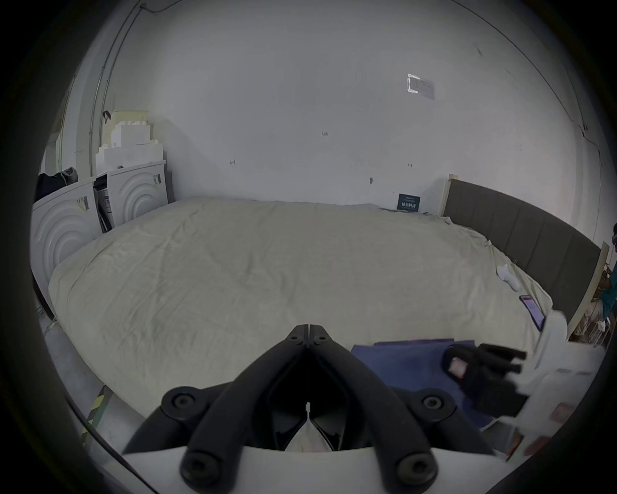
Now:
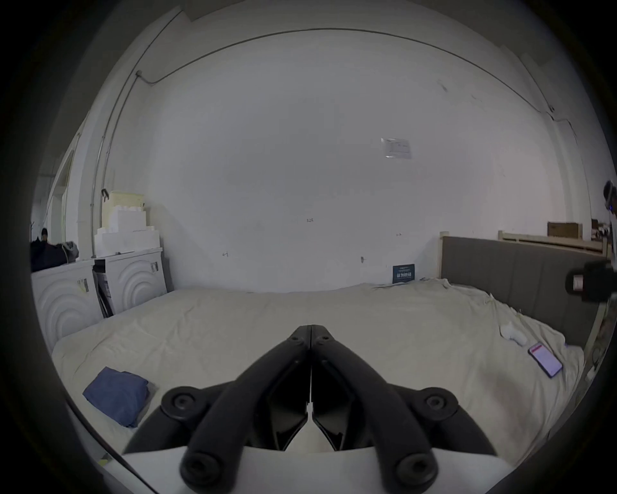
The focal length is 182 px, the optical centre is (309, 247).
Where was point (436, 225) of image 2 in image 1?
[447, 167]
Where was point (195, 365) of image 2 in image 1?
[202, 253]
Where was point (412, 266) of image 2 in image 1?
[417, 199]
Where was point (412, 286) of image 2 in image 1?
[416, 216]
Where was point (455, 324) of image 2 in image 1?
[455, 250]
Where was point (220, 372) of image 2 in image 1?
[230, 257]
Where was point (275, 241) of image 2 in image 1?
[286, 150]
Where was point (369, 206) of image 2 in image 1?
[385, 131]
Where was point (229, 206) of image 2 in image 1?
[241, 115]
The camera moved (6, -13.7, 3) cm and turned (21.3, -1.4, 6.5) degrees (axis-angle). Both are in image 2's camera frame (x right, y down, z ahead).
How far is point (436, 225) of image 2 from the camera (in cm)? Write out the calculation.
In image 1: (447, 167)
Lens distortion: too large to triangulate
Depth by eye: about 111.9 cm
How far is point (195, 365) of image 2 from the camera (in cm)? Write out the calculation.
In image 1: (202, 253)
Lens distortion: too large to triangulate
Depth by eye: about 41.2 cm
